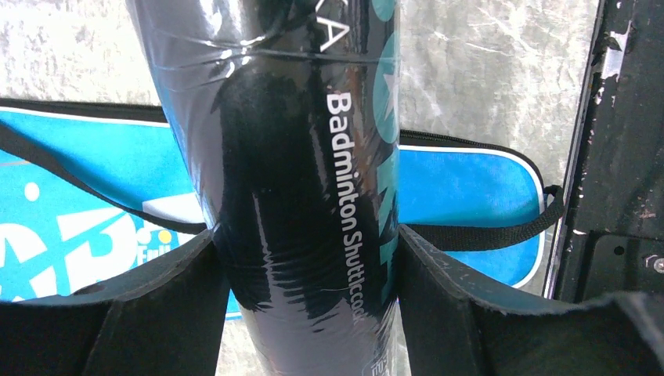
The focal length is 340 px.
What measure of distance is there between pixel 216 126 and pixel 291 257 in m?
0.041

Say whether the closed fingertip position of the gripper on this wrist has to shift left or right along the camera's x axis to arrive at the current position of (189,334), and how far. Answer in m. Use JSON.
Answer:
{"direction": "left", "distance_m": 0.035}

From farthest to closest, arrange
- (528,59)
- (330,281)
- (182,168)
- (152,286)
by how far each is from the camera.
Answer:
(182,168) → (528,59) → (330,281) → (152,286)

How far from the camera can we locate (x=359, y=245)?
10.0 centimetres

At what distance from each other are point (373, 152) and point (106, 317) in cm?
6.8

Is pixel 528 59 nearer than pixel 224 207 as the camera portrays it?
No

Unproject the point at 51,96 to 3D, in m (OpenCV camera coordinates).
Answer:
(-0.253, -0.084, 0.302)

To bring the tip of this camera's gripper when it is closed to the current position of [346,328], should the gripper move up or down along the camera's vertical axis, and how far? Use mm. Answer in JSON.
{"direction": "down", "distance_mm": 29}

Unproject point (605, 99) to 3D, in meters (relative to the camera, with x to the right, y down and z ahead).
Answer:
(0.185, -0.061, 0.225)

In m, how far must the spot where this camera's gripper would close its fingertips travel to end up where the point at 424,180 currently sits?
0.114

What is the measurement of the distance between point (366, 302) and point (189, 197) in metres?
0.206

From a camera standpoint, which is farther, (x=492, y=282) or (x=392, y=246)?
(x=392, y=246)

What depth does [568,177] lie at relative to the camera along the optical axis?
0.233m

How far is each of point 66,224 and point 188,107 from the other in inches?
11.74

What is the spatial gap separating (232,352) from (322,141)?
270mm

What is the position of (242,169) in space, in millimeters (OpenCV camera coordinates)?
(-22, -5, 84)

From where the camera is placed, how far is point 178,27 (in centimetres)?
7.1

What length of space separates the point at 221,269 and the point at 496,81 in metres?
0.220

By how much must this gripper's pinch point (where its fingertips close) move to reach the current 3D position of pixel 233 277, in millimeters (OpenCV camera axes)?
(-26, 12, -38)

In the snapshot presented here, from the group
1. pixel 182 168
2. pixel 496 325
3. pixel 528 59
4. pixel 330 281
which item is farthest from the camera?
pixel 182 168

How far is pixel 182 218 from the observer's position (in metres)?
0.274

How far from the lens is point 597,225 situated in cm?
23.1

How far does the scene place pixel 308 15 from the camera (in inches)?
2.69

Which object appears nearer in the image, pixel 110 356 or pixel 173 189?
pixel 110 356

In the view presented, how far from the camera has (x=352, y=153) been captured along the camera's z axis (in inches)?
3.35

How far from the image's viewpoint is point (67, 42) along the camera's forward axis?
0.967 ft

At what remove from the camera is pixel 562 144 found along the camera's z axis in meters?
0.233
